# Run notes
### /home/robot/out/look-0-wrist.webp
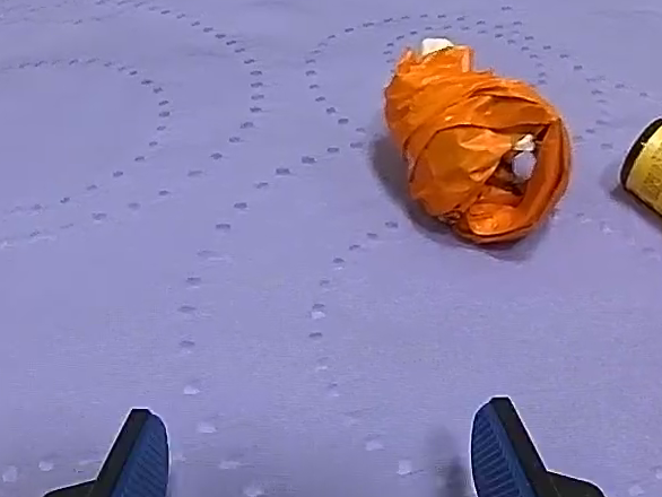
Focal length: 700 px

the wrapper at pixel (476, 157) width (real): 5.4 cm
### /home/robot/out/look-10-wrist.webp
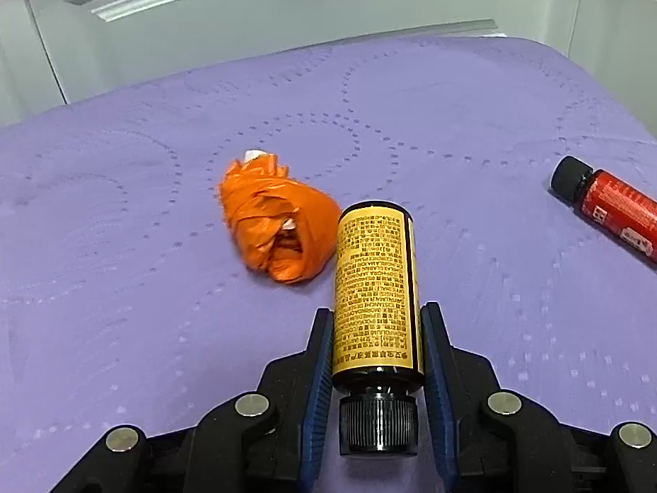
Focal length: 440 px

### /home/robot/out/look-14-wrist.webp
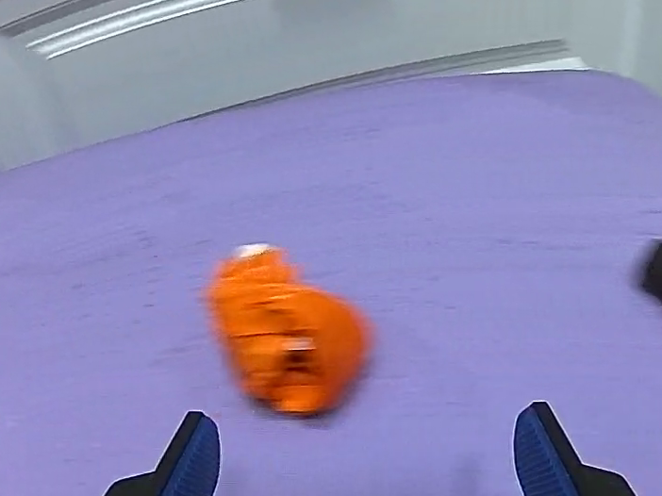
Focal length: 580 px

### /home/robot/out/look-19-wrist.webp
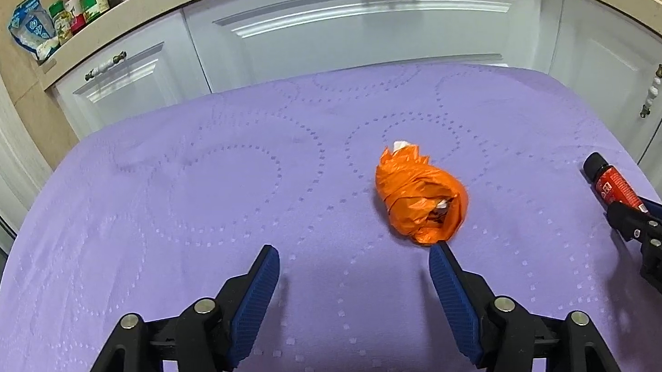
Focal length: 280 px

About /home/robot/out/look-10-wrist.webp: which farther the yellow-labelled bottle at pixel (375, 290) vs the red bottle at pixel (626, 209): the red bottle
